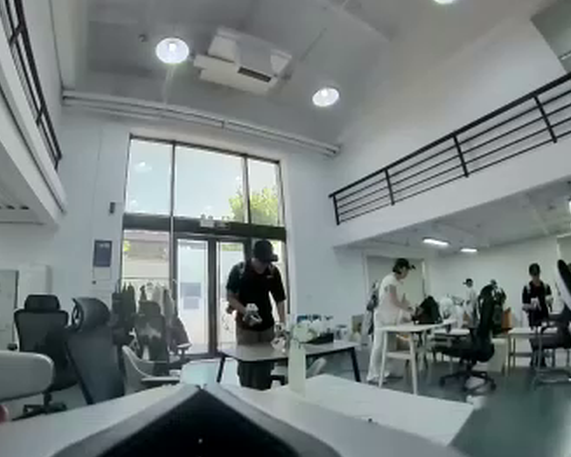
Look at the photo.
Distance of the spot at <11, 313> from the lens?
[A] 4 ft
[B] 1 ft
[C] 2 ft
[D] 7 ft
D
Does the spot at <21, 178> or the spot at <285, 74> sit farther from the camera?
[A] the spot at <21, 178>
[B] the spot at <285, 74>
B
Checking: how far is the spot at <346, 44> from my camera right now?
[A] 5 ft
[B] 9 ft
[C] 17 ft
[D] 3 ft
C
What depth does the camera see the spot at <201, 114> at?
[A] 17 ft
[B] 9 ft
A
